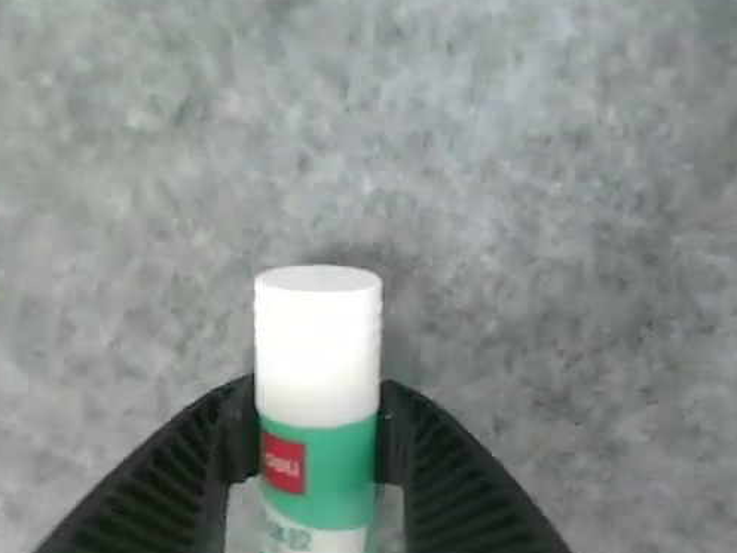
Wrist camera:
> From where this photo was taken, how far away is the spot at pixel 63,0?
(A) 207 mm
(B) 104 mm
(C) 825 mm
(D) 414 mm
B
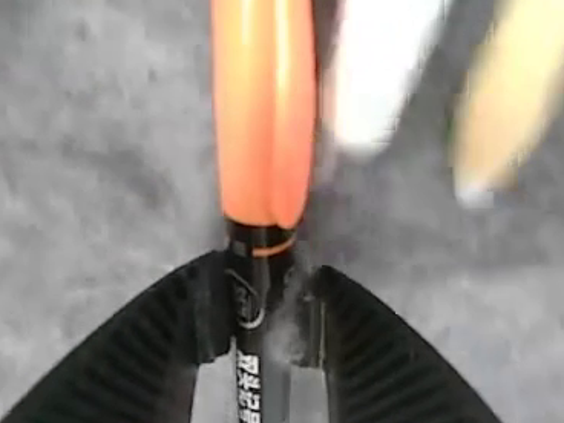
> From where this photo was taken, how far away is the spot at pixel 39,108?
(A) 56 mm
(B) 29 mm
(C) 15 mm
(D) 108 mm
D
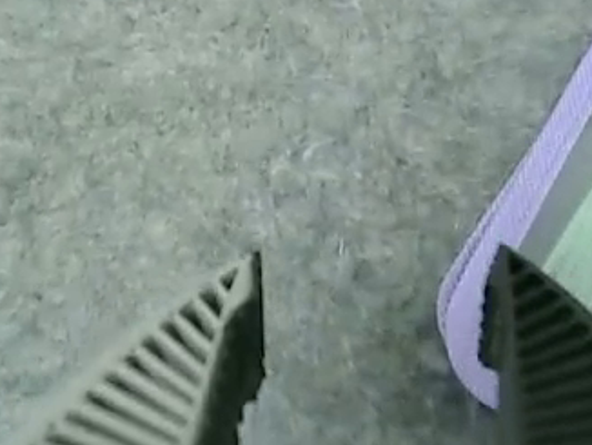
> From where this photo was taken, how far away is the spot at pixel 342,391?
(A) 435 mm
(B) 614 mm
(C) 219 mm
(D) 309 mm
C
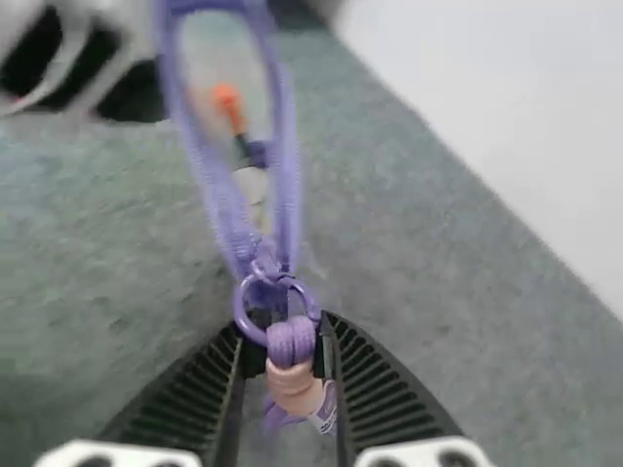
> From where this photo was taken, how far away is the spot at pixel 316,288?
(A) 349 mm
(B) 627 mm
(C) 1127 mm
A
